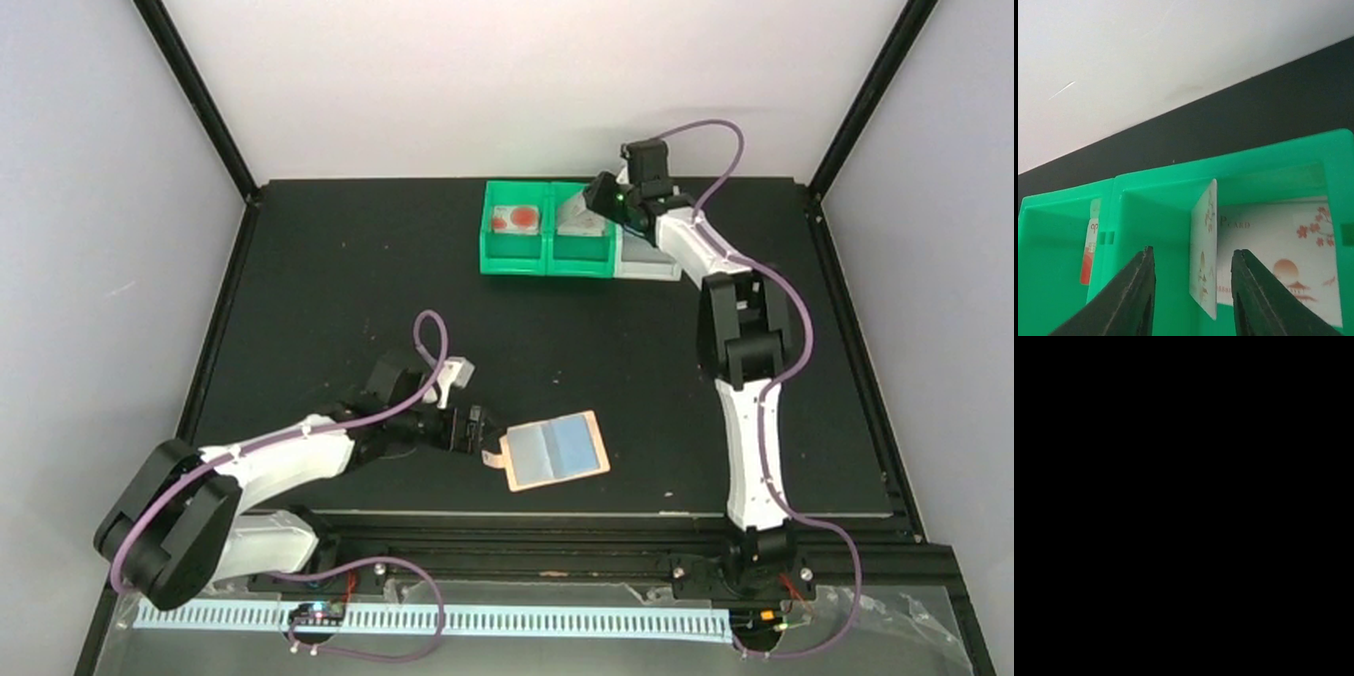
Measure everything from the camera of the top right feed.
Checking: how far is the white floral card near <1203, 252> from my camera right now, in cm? I'd say 13.3 cm.
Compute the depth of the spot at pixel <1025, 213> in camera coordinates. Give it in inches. I'd estimate 8.6 in.
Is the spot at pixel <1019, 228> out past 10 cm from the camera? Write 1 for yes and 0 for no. 1
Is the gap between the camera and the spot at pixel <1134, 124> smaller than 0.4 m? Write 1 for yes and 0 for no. 1
